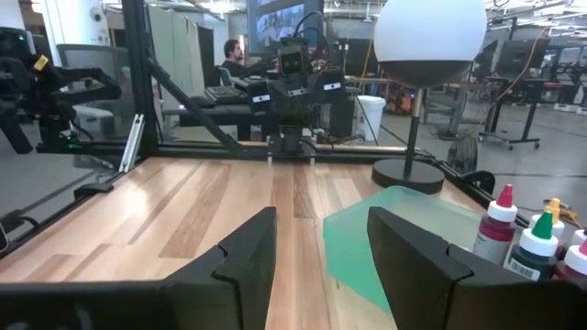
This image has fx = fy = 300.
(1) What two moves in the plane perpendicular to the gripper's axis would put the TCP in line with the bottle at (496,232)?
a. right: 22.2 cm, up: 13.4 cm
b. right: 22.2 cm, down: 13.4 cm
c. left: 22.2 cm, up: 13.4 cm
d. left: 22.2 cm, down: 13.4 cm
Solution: b
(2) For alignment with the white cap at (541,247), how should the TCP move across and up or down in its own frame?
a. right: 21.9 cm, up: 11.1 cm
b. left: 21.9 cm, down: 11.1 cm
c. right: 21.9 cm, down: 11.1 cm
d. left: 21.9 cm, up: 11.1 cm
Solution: c
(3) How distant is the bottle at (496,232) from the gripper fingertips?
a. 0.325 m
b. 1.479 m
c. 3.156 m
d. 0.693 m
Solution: a
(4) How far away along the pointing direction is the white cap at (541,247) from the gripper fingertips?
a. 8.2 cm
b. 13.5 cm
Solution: b
